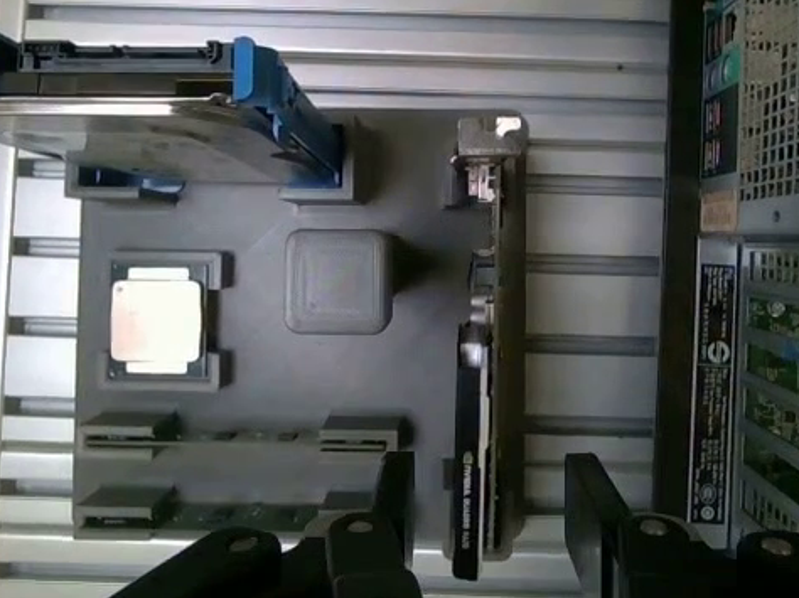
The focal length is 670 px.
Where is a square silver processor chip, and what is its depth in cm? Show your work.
Position in the image: (157, 314)
Endpoints: (155, 280), (155, 373)
Size in the image = 373 - 280 = 93 px
Physical size ≈ 4.2 cm
Distance = focal length * physical size / size in the image = 670 * 4.2 / 93 = 30.3 cm
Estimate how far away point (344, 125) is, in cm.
28.2
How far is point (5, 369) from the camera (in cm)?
32.3
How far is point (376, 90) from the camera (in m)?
0.33
